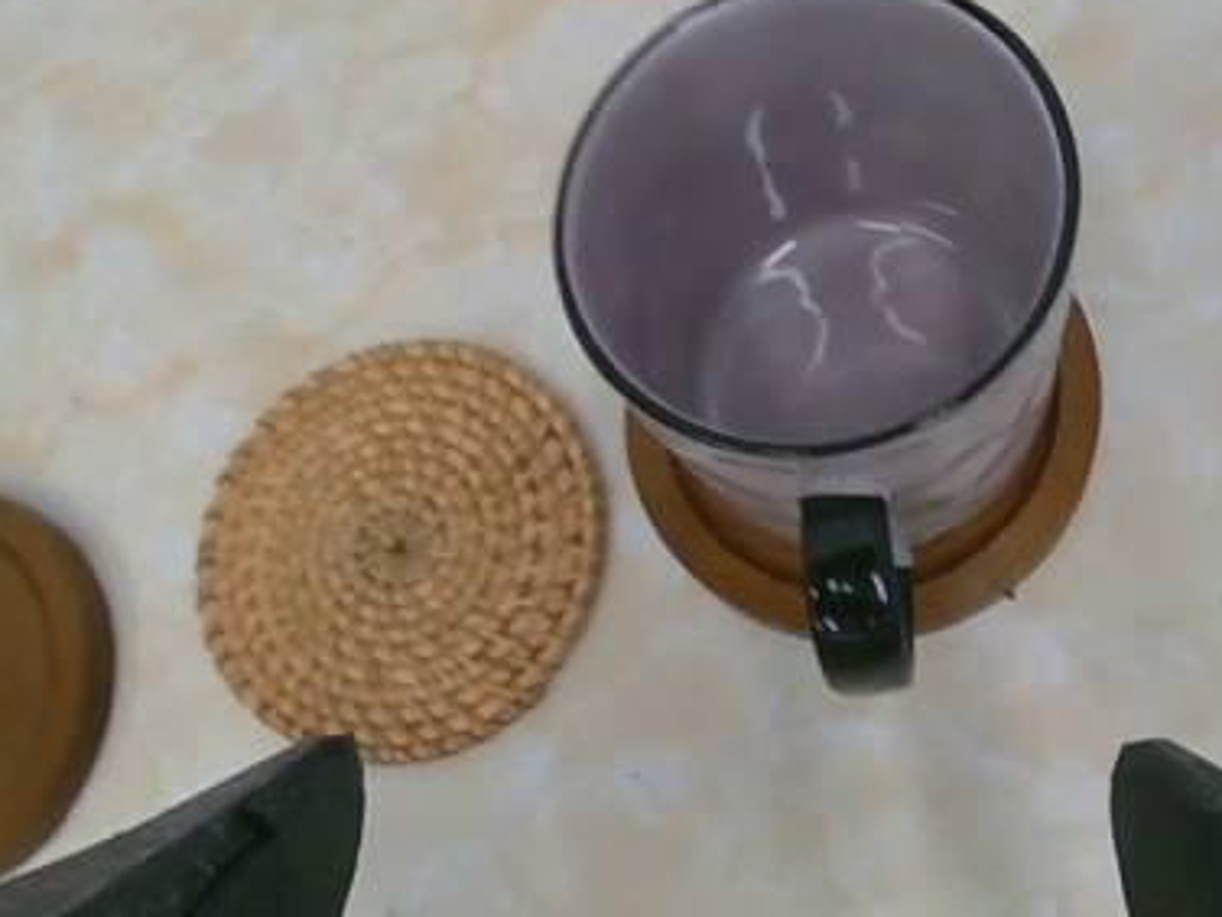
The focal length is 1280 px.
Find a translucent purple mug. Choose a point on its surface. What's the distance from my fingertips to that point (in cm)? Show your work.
Where the fingertips would meet: pixel (737, 762), depth ≈ 14.9 cm
Translucent purple mug: pixel (817, 219), depth ≈ 27.9 cm
Forward = object depth − fingertip depth = 27.9 − 14.9 = 13.0 cm
Right of the fingertips ≈ 1.4 cm
Down from the fingertips ≈ -10.1 cm
Straight-line distance = √(forward² + right² + down²) = √(13.0² + 1.4² + (-10.1)²) = 16.5 cm
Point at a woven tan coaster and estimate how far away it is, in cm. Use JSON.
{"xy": [404, 521], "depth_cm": 31.3}
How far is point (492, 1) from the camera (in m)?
0.35
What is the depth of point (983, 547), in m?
0.28
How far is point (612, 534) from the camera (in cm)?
30.7
